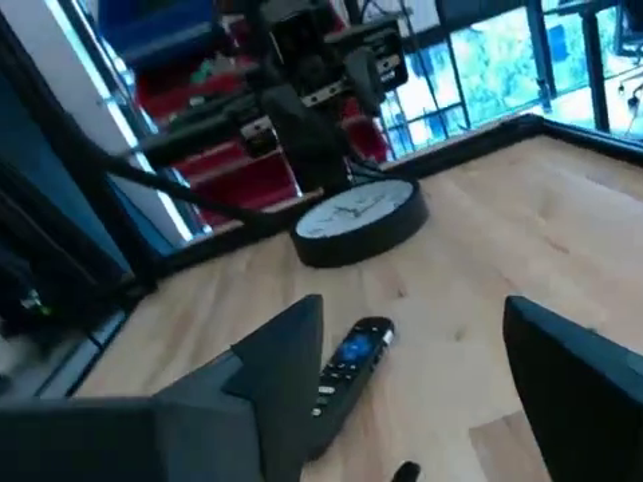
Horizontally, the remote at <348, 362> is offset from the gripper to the left.
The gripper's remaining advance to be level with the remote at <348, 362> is 20.1cm.
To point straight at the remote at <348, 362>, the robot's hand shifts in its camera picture down.
